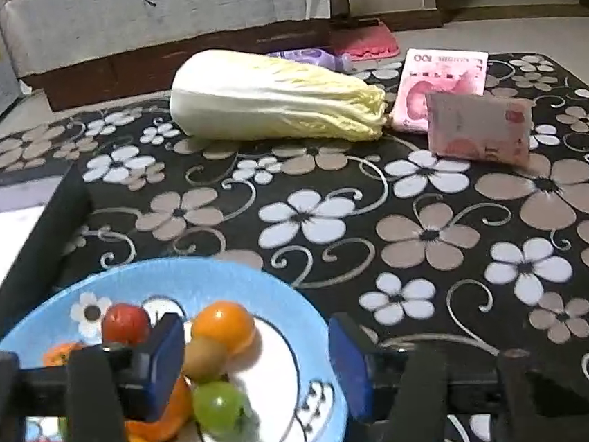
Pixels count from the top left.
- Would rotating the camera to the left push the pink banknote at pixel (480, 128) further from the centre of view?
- Yes.
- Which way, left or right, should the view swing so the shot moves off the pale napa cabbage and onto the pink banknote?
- Right.
